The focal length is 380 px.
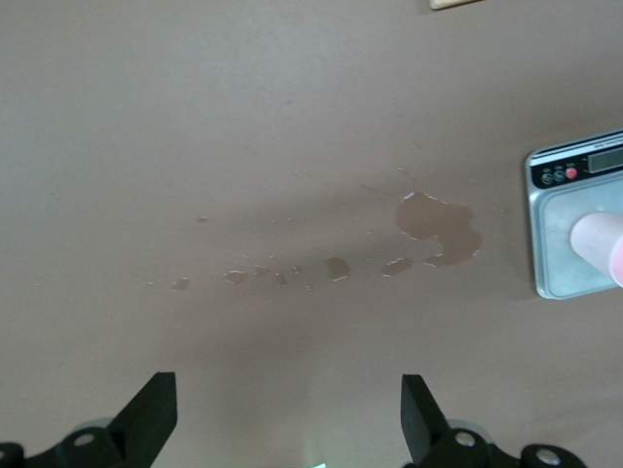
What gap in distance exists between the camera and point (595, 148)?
450mm

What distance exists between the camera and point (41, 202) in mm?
473

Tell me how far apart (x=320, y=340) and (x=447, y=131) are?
321 millimetres

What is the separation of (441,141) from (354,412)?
0.409m

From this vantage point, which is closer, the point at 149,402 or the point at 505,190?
the point at 149,402

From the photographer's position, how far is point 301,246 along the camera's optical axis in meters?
0.497

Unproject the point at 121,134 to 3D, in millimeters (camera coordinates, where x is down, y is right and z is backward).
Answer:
(-117, -225, -452)

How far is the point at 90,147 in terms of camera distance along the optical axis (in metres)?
0.456

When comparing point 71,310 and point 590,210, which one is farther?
point 71,310

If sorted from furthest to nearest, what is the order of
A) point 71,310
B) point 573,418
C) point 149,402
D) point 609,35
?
point 573,418
point 71,310
point 609,35
point 149,402

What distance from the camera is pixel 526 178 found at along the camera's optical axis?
1.514ft

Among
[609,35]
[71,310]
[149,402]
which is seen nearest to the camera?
[149,402]

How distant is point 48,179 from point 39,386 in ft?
1.008

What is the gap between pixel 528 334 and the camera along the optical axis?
54.3cm

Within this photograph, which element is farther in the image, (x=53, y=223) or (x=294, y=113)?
(x=53, y=223)

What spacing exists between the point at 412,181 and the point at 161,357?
421 millimetres

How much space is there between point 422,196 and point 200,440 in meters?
0.490

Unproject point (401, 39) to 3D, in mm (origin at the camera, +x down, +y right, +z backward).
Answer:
(-220, 102, -430)

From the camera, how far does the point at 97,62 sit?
16.91 inches

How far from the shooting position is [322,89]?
44.4cm

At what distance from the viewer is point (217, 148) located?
0.460m

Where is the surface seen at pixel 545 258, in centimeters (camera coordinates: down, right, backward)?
(3.0, 29.5, -47.4)

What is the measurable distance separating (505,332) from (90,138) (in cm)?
60.3
